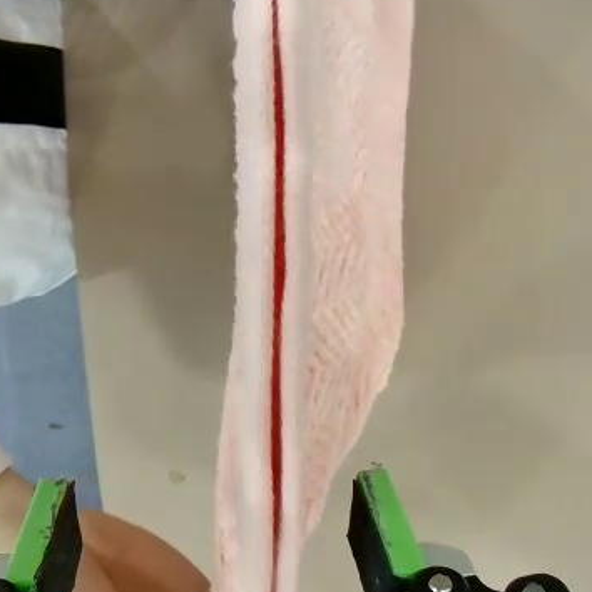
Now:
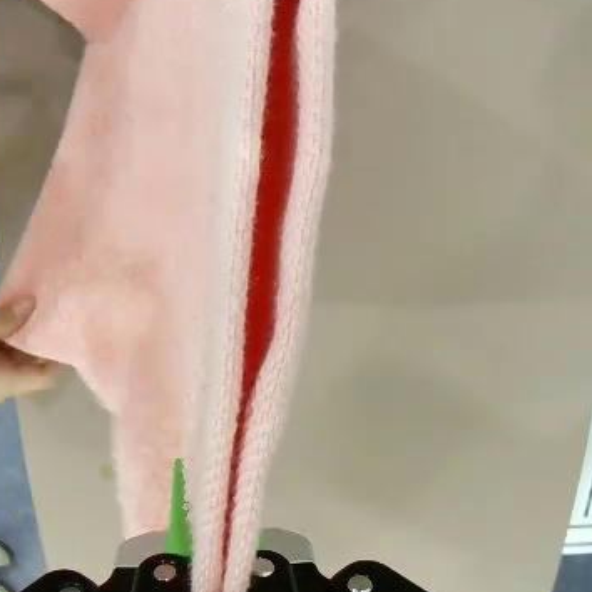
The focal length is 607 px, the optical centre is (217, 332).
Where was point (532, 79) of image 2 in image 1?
[589, 102]
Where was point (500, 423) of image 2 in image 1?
[557, 440]
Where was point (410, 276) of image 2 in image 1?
[472, 294]
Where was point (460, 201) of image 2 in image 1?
[520, 221]
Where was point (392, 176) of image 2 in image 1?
[455, 196]
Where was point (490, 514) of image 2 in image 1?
[545, 529]
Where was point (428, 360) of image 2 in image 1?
[489, 376]
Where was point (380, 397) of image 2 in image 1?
[441, 411]
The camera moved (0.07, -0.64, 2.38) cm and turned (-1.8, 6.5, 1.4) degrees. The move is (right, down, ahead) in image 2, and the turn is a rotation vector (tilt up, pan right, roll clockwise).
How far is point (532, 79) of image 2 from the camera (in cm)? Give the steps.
Match in image 1: (589, 102)
Lens distortion: too large to triangulate
Estimated depth: about 44.4 cm
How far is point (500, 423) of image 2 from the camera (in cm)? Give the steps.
Match in image 1: (557, 440)
Lens distortion: too large to triangulate
Estimated depth: about 53.1 cm
